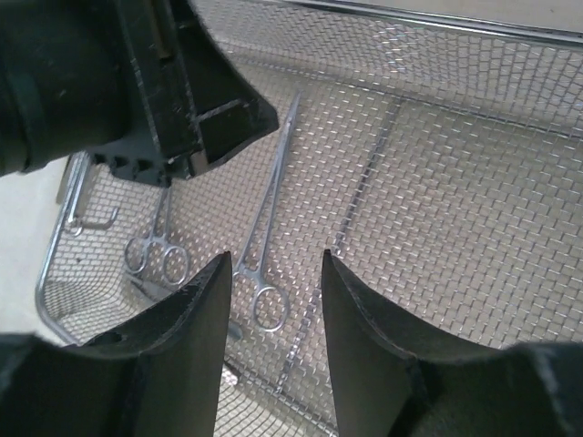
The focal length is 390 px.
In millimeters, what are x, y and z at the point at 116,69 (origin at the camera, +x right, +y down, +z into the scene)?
(-63, -53, 137)

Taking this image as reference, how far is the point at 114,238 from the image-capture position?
0.32 meters

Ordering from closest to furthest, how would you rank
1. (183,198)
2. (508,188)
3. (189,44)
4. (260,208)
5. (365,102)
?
(189,44), (508,188), (365,102), (260,208), (183,198)

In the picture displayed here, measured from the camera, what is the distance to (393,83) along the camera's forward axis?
249 mm

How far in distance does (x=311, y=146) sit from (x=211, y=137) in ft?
0.33

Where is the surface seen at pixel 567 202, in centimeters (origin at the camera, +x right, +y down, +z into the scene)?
(14.2, -0.8, 20.5)

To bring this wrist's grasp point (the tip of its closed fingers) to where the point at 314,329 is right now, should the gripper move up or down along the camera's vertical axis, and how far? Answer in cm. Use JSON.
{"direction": "down", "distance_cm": 5.5}

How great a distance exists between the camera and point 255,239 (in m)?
0.28

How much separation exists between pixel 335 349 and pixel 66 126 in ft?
0.37

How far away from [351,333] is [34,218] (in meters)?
0.42

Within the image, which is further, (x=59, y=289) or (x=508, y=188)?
(x=59, y=289)

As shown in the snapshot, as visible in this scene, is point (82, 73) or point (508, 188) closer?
point (82, 73)

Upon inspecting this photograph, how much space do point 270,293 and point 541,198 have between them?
172 millimetres

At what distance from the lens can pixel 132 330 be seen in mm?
79

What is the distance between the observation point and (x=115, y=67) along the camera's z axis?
0.449 ft

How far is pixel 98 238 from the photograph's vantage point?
0.988 ft

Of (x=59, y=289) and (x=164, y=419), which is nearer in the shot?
(x=164, y=419)

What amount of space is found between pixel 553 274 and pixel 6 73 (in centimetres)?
24.8

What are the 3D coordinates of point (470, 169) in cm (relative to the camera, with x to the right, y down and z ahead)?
(10.2, -2.8, 22.6)

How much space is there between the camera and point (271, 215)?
0.910ft

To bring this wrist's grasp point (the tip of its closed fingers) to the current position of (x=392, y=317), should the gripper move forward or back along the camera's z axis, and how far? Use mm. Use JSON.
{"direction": "back", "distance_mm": 60}

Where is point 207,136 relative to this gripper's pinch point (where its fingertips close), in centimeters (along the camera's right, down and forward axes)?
(-3.3, -5.5, 3.0)

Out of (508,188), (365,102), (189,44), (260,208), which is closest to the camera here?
(189,44)

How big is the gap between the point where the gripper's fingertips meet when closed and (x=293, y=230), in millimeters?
120

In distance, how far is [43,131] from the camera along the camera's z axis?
12.4 centimetres

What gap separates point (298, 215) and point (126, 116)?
14.3 centimetres

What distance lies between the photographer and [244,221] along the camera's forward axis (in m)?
0.29
